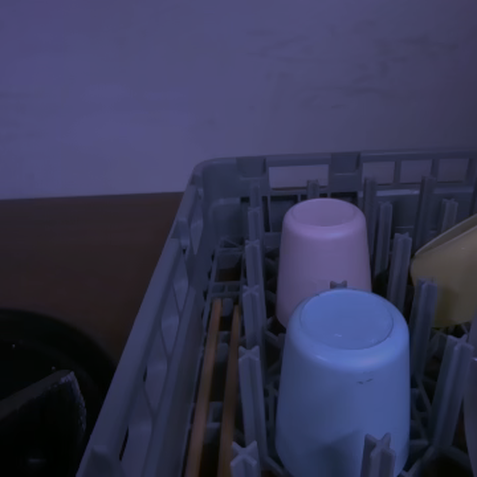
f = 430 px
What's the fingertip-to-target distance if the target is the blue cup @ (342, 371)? 4.0 inches.
